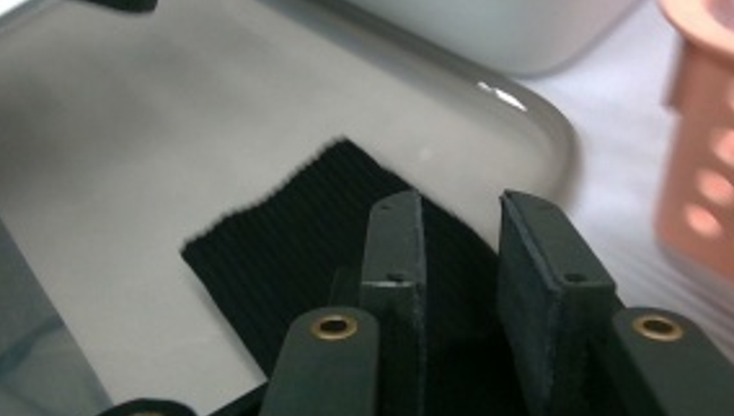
**Give the depth of the spot at 577,285 relative to the camera.**
Roughly 7.2 cm.

**Distance of the spot at 189,130 from the lens?**
The depth is 24.4 cm.

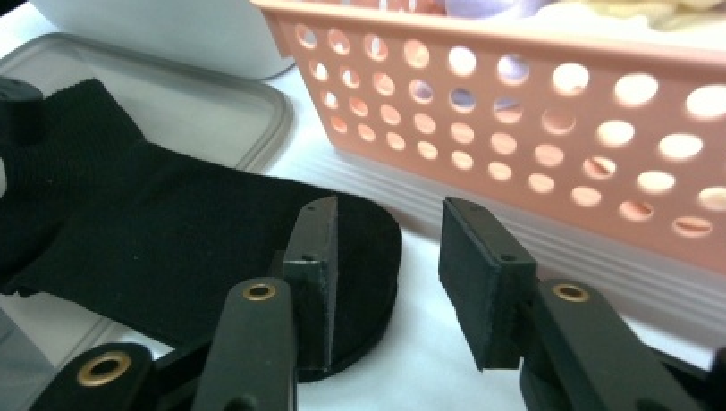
**Give the depth of the spot at 465,270 relative to the camera.**
Roughly 8.4 cm.

**Distance of the spot at 101,136 from the lens?**
The depth is 22.3 cm.

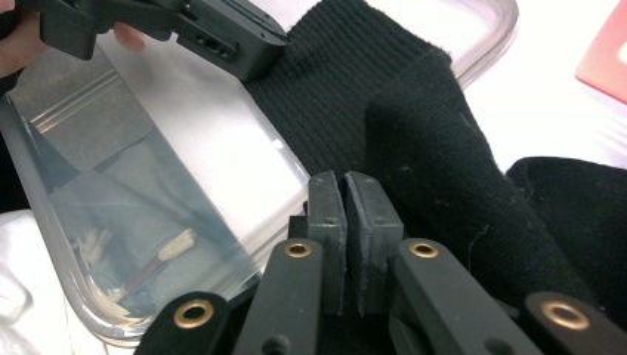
**Give the depth of the spot at 161,86 relative to the camera.**
Roughly 16.9 cm.

**Distance of the spot at 161,195 from the lens?**
The depth is 13.8 cm.

